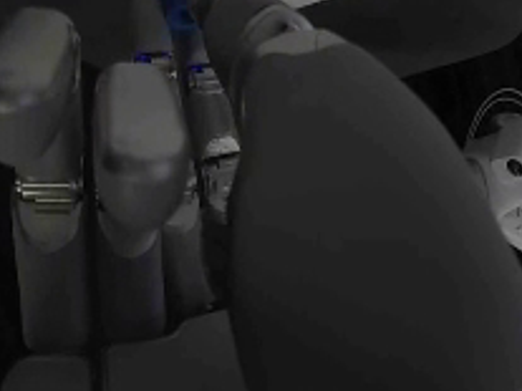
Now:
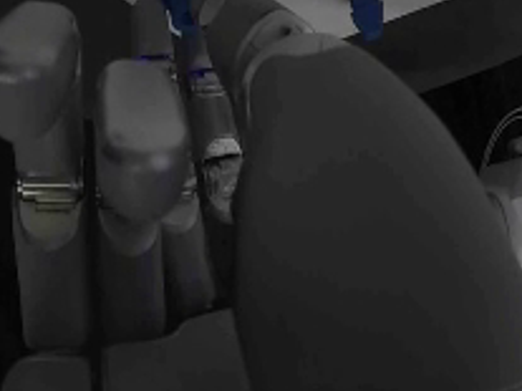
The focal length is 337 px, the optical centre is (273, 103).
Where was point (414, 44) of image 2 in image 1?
[400, 14]
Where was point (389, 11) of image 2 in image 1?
out of view
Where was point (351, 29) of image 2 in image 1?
out of view
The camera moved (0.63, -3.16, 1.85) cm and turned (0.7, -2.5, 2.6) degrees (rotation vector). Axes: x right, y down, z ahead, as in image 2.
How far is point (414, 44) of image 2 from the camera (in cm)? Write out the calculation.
In image 1: (400, 14)
Lens distortion: too large to triangulate
Depth ≈ 32.5 cm
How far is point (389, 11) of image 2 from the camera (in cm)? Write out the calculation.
In image 1: out of view, so can't triangulate
Depth ≈ 23.9 cm
